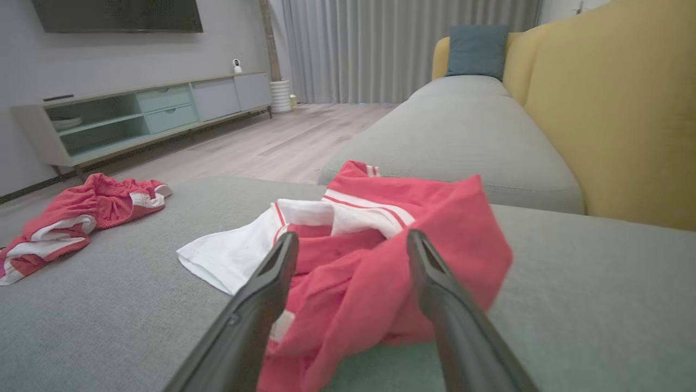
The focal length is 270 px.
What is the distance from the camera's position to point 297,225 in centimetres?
23.5

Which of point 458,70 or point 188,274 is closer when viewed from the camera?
point 188,274

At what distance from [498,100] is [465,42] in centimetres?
149.3

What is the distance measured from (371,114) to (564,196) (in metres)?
2.653

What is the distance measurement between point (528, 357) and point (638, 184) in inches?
16.67

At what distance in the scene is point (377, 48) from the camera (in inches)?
129.50

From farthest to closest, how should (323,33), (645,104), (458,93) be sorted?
1. (323,33)
2. (458,93)
3. (645,104)

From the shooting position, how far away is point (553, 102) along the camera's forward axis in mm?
811

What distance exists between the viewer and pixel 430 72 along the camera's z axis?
3195 millimetres

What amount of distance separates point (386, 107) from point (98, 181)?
3.248 metres

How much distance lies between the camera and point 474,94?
1.224m

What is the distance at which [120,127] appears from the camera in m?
1.914

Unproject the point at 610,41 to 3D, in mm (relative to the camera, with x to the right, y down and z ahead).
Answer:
(535, -362, 513)

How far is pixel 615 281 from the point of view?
0.217 metres

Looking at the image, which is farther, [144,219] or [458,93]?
[458,93]

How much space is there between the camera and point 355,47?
3381 mm

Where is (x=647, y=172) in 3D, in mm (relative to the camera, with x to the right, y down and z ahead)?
(446, -69, 378)

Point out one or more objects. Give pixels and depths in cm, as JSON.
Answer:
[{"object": "low tv console", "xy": [136, 115], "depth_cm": 182.8}, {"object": "blue pillow", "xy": [476, 49], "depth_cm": 217.3}]
